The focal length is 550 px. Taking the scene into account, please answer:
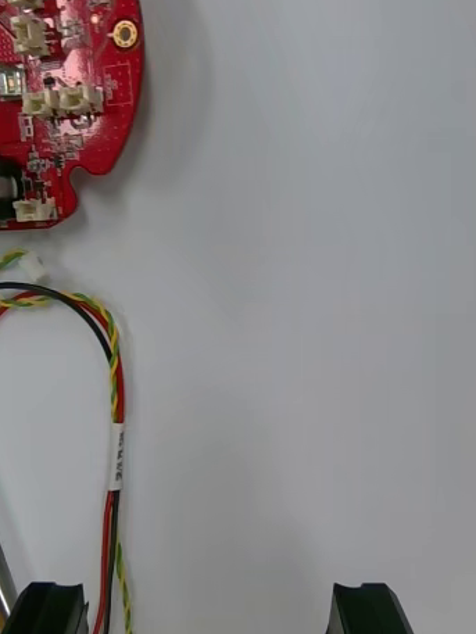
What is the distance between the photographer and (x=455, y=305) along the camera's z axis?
156mm

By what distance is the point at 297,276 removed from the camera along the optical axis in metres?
0.16

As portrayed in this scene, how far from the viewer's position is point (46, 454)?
0.579ft

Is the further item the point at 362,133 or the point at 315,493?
the point at 315,493

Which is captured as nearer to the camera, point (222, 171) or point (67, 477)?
point (222, 171)

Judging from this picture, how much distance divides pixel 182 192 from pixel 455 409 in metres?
0.10

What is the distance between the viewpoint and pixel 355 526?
173 millimetres

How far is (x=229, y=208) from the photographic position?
6.14 inches

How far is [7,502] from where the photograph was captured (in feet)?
0.60

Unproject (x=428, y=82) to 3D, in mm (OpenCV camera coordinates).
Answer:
(49, -61, 145)

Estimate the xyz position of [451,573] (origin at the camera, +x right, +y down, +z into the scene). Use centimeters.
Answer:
(6.8, 8.2, 17.4)

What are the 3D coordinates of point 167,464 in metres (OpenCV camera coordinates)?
(-0.023, 0.047, 0.174)

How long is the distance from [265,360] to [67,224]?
7.1cm

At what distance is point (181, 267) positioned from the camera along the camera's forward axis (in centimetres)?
16.0

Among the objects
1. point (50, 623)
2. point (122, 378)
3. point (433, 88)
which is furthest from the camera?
point (122, 378)

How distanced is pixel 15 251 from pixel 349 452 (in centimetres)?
11.8

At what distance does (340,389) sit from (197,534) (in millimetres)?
68

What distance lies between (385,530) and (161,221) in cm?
11.8

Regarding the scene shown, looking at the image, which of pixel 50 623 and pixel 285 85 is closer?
pixel 50 623

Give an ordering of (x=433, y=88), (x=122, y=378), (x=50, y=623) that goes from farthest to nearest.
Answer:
(x=122, y=378) → (x=433, y=88) → (x=50, y=623)

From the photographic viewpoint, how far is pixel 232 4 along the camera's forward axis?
0.14 meters

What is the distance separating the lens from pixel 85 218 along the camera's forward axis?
6.28 inches
